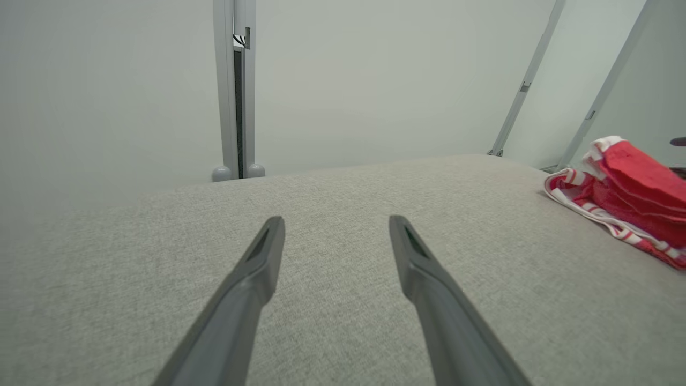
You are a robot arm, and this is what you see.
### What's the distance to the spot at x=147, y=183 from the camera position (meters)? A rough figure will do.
Approx. 0.50 m.

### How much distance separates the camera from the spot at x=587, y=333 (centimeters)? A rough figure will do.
Approx. 15 cm.

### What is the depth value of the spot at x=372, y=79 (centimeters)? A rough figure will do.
Approx. 64 cm.

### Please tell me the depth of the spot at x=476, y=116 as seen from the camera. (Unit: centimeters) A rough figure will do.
Approx. 93 cm.

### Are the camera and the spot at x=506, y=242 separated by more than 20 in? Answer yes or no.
No.

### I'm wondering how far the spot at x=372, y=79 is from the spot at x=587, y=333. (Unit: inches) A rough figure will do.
Approx. 25 in.

